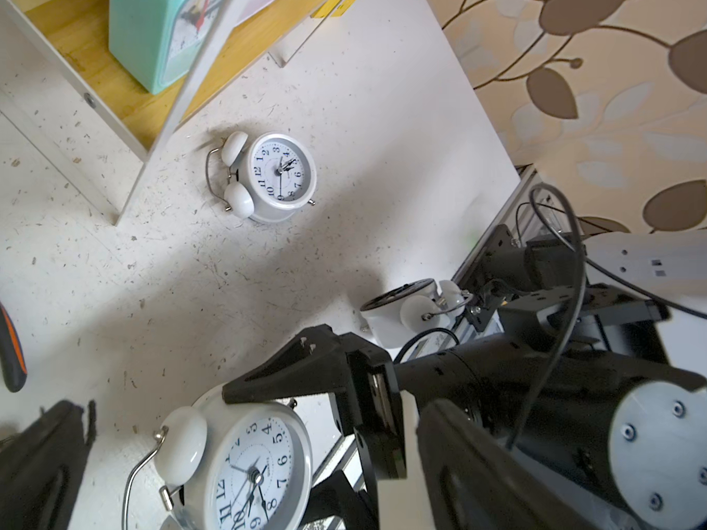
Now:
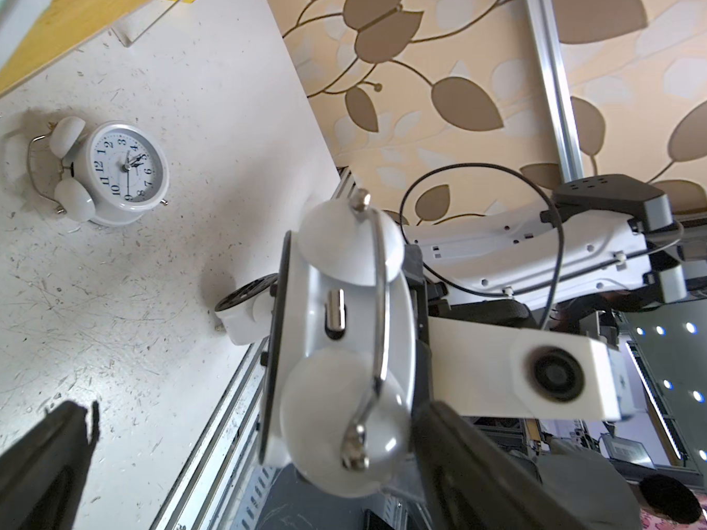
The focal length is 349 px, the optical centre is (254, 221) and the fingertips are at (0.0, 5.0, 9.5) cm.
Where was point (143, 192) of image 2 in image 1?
[293, 193]
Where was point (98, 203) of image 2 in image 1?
[256, 203]
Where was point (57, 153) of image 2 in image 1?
[226, 162]
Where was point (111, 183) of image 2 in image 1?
[267, 185]
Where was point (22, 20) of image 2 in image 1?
[210, 56]
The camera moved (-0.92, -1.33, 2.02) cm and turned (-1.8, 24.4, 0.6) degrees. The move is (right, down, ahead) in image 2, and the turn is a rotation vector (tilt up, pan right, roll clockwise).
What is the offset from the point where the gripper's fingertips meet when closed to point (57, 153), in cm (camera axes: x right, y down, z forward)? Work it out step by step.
Match in image 1: (226, 162)
Lens distortion: small, but non-square pixels can throw off triangulation
Estimated depth: about 28.5 cm
Right of the camera: about -16.1 cm
Down from the camera: about -5.2 cm
Offset = (right, down, depth) - fingertips = (-16.1, -5.2, 28.5) - (0.0, 5.0, 9.5) = (-16.1, -10.2, 19.0) cm
Between the fingers? no
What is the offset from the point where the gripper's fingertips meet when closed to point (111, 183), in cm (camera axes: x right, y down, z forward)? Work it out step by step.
Match in image 1: (267, 185)
Lens distortion: small
With the camera's turn undone = (267, 185) rotated by (1.8, -24.4, -0.6) degrees = (110, 171)
Shift in y = 171 - 183 = -12 px
Pixels from centre = 171 - 221 = -50 px
Depth = (focal length * move down - pixels from centre * move ahead) / shift = (349 * (-1.33) - (-50) * 2.02) / (-12) = (-464.17 - (-101)) / (-12) = -363.17 / (-12) = 30.3 cm
Right of the camera: about -12.4 cm
Down from the camera: about -3.0 cm
Offset = (right, down, depth) - fingertips = (-12.4, -3.0, 30.3) - (0.0, 5.0, 9.5) = (-12.4, -8.0, 20.8) cm
Between the fingers? no
